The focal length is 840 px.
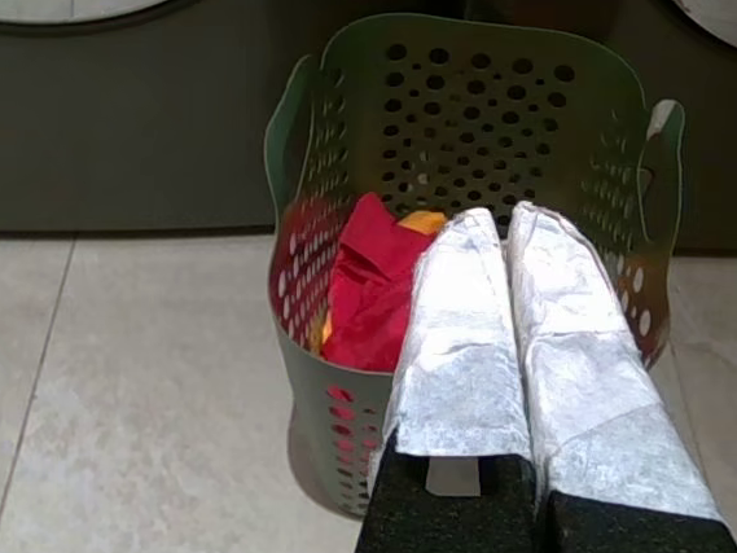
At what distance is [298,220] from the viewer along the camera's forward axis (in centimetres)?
66.2

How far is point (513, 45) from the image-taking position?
2.529ft

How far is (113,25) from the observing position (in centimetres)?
76.4

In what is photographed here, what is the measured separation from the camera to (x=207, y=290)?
96.4 centimetres

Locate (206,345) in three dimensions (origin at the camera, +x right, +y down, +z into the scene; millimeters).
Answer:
(-173, 74, 921)

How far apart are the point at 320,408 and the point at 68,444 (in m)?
0.357

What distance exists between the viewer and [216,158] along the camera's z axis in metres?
0.906

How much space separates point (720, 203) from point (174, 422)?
0.649 m

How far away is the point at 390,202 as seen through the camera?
3.044 ft

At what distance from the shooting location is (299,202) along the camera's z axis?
0.665m

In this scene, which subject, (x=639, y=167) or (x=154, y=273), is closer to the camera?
(x=639, y=167)

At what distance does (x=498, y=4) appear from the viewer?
0.760 metres

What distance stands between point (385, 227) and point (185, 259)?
0.859ft

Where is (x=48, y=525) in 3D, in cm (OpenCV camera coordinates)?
(-29.4, 22.9, 79.7)

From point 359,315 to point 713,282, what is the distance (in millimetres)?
472

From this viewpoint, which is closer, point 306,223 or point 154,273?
point 306,223

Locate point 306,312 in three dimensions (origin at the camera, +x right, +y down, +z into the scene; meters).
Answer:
(-0.050, 0.029, 0.695)

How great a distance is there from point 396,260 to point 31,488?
1.343ft

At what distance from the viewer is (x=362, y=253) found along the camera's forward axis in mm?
843

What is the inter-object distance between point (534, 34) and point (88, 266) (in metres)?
0.557

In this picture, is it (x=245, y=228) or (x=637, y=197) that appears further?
(x=245, y=228)
